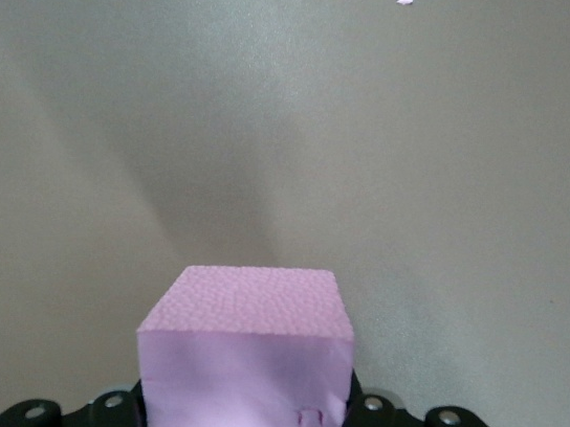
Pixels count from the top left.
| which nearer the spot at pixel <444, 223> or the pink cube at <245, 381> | the pink cube at <245, 381> |
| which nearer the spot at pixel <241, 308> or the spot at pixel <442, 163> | the spot at pixel <241, 308> |
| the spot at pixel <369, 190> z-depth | 257 mm |
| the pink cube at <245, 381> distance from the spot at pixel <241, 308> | 23 mm |
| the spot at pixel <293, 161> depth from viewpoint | 256 mm |
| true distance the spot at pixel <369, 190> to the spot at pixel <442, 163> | 48 mm |
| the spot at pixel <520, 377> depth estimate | 270 mm |
